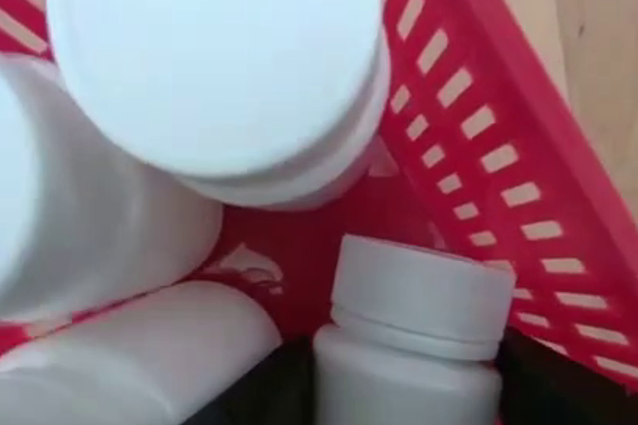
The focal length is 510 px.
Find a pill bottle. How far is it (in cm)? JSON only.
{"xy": [404, 396], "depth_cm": 8.1}
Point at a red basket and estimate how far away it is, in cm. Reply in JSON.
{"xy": [534, 208], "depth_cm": 8.3}
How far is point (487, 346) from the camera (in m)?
0.086
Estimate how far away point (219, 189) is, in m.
0.065
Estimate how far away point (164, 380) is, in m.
0.070
